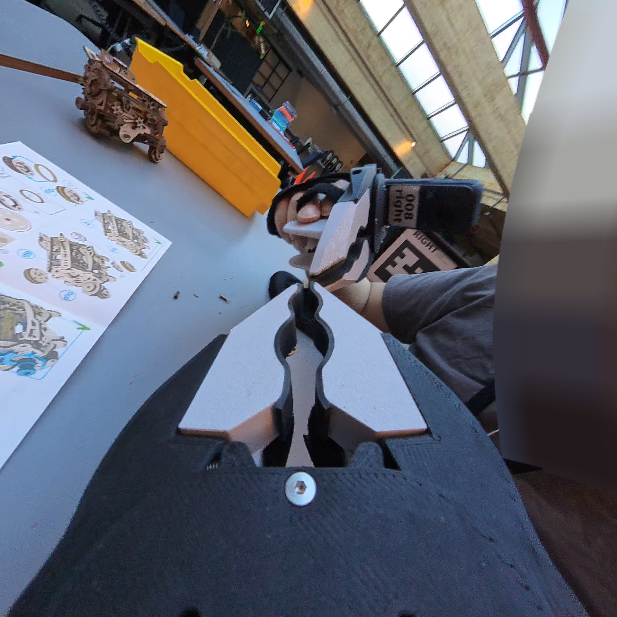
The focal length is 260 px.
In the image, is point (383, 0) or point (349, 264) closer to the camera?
point (349, 264)

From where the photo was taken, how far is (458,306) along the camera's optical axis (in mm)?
380

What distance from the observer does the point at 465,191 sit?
0.215 m

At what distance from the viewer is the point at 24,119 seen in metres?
0.254

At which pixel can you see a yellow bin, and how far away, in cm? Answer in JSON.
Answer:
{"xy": [207, 133], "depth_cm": 44.7}

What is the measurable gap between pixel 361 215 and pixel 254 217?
0.434m

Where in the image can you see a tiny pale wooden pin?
[305, 282]

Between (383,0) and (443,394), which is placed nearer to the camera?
(443,394)

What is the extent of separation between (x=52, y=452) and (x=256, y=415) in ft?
0.422

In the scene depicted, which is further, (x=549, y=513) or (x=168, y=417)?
(x=549, y=513)

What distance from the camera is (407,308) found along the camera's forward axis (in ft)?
1.425

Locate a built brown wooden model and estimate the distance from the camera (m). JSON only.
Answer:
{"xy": [123, 106], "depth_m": 0.319}

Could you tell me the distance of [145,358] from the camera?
0.612ft

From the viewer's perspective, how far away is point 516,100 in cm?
382.6

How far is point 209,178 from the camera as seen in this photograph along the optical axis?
0.494m

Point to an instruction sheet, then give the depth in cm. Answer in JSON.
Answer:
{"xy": [67, 240], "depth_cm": 19.8}

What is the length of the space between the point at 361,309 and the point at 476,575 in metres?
0.438

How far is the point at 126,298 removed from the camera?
202mm

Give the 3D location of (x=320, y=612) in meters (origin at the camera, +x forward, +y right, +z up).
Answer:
(0.037, 0.002, -0.044)

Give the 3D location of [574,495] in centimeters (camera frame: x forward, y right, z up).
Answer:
(21.7, 22.3, -15.7)

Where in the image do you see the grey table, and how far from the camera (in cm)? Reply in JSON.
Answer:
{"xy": [200, 250], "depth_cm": 33.2}

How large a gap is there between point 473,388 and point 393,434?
0.287m
